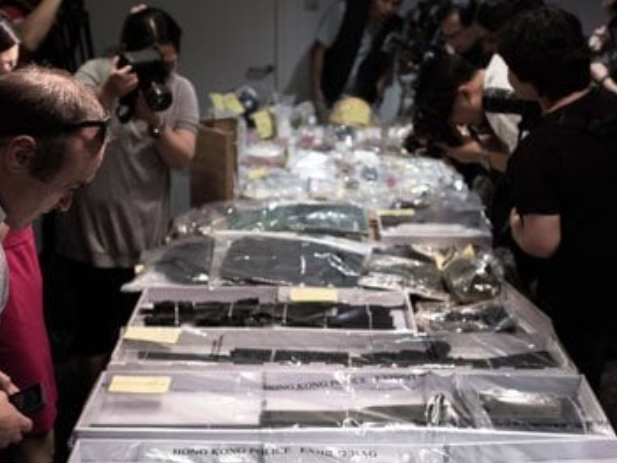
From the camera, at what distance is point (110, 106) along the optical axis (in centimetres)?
268

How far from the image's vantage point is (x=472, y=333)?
2.24 m

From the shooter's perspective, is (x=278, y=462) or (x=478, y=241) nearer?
(x=278, y=462)

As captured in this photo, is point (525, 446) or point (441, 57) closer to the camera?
point (525, 446)

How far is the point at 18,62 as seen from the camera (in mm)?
2264

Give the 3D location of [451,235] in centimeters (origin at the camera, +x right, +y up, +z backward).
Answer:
(49, -2, -291)

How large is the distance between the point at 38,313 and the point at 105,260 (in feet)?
3.17

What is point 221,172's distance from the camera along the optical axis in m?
3.22

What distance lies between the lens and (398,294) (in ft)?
7.95

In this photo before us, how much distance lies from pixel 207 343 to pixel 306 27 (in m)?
4.14

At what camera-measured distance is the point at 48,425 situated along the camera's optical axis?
2026 millimetres

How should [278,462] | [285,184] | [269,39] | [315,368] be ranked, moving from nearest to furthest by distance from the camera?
1. [278,462]
2. [315,368]
3. [285,184]
4. [269,39]

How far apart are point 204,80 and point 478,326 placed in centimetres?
412

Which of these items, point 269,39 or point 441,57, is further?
point 269,39

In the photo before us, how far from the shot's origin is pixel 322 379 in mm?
1977

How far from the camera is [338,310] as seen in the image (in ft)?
7.53

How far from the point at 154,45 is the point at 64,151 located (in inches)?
59.0

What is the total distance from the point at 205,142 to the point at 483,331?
4.64 feet

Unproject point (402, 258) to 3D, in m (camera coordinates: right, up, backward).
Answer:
(0.30, -0.09, -2.70)

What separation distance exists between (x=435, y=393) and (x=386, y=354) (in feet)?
0.66

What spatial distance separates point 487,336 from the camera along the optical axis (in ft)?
7.27

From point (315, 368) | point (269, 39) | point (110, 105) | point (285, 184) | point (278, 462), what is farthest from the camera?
point (269, 39)

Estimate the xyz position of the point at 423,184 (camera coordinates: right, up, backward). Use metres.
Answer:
(0.47, 0.19, -3.52)
